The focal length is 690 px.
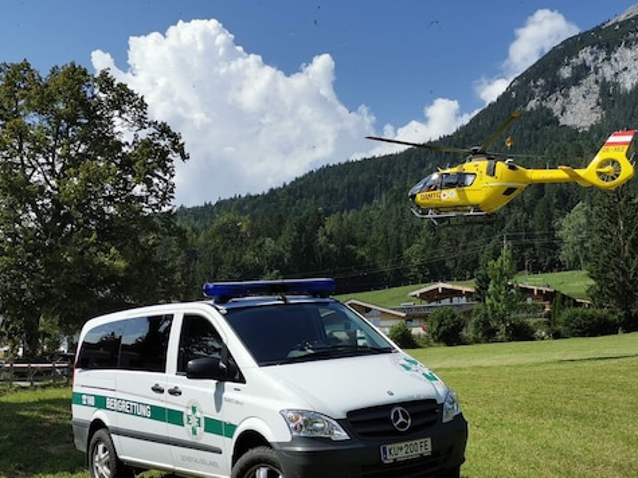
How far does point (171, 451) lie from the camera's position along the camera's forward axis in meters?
7.20

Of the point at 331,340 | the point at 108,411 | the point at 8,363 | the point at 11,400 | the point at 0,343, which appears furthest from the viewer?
the point at 0,343

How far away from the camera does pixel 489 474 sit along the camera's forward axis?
843cm

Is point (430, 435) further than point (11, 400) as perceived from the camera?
No

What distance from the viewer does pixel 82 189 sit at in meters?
33.6

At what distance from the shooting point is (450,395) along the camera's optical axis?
633 centimetres

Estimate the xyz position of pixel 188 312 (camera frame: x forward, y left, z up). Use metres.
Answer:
(7.38, 1.39, -0.78)

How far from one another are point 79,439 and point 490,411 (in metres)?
8.27

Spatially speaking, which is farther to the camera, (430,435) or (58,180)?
(58,180)

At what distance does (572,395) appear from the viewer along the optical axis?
16.2 m

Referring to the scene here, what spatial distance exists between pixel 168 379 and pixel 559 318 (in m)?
66.4

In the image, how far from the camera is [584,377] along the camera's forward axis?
19.9 meters

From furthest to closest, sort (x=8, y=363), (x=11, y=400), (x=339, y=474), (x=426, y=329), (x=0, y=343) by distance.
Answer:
(x=426, y=329)
(x=0, y=343)
(x=8, y=363)
(x=11, y=400)
(x=339, y=474)

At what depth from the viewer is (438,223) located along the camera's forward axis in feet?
108

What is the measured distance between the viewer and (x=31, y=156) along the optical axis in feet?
117

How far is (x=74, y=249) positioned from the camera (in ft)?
108

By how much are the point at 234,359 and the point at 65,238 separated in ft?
101

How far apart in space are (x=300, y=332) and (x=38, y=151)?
3256 cm

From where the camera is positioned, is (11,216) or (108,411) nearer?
(108,411)

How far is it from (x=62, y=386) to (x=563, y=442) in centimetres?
2369

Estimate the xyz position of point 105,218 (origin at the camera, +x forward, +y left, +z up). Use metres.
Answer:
(35.96, 11.03, 1.08)

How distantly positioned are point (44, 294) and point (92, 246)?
3183 millimetres

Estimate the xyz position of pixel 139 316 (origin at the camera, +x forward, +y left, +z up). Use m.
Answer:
(8.30, 2.15, -0.92)
